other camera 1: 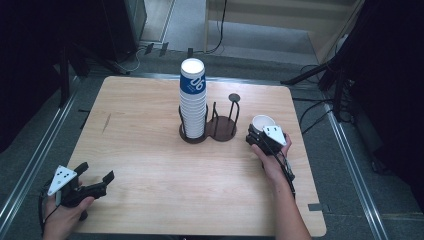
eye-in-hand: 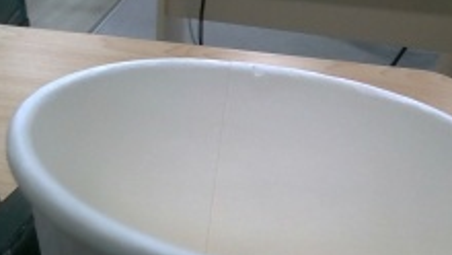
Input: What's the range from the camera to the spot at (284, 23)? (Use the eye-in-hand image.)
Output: 1.44 m.
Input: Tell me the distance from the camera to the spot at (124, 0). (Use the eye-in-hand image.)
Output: Approximately 2.62 m.
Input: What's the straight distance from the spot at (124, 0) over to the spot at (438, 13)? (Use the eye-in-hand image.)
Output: Roughly 1.77 m.
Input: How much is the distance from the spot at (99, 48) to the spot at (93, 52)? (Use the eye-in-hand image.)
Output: approx 0.01 m
